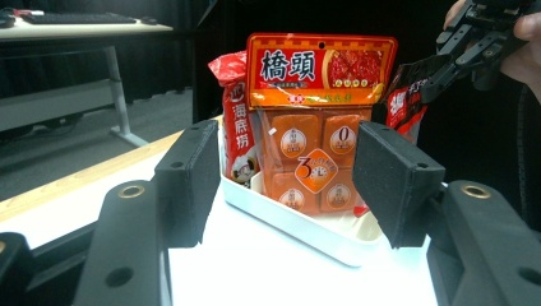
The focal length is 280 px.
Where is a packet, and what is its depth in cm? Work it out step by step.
Location: (318, 74)
Edge pixels: (316, 215), (322, 35)
Apparent size = sqrt((322 - 316)^2 + (215 - 35)^2) = 180 px
Actual size ≈ 23.0 cm
Distance from the camera = focal length * actual size / apparent size = 280 * 23.0 / 180 = 35.8 cm
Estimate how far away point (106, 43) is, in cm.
104.2
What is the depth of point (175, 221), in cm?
8.0
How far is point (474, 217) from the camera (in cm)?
6.2
